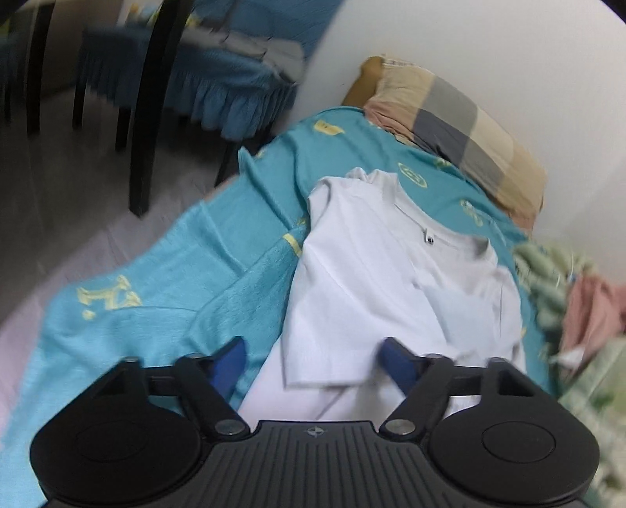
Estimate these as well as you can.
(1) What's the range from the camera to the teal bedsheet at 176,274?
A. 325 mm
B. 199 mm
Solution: B. 199 mm
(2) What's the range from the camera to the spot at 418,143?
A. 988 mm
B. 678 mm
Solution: B. 678 mm
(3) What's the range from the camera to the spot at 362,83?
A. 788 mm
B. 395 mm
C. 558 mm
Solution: A. 788 mm
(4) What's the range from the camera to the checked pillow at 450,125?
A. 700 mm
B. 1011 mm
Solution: A. 700 mm
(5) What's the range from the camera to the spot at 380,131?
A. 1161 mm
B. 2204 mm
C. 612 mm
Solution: C. 612 mm
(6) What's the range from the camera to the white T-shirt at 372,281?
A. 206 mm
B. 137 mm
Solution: A. 206 mm
